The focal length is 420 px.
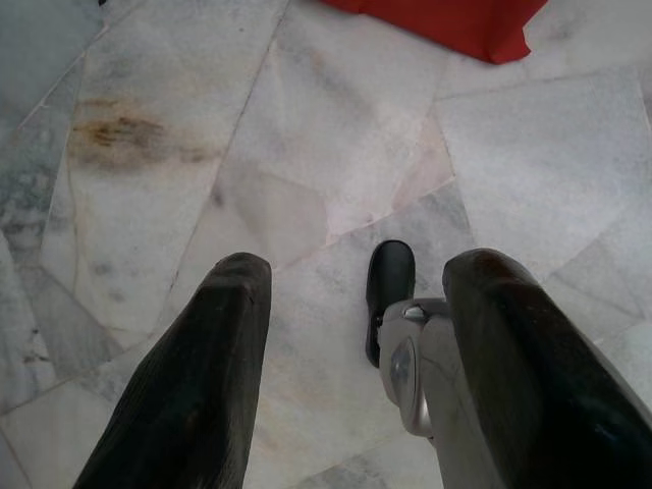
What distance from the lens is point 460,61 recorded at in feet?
2.019

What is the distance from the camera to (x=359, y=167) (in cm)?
63.1

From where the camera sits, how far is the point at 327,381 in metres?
0.649

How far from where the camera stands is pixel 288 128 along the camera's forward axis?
2.094ft

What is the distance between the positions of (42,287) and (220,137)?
15.26 inches

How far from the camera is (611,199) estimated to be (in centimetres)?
61.2

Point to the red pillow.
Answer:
[447, 19]

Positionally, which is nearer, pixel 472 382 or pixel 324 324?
pixel 472 382

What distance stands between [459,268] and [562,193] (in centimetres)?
61.5

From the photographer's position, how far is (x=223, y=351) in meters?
0.062

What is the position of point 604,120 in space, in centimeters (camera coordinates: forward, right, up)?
(61.0, 41.0, 17.8)

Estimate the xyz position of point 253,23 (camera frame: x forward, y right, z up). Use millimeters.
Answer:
(639, -116, 337)

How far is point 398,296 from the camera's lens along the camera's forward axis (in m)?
0.585

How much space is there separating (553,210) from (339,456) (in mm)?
505

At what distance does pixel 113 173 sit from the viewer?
2.178ft

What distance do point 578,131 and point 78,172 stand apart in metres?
0.780

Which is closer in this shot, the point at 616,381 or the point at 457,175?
the point at 616,381
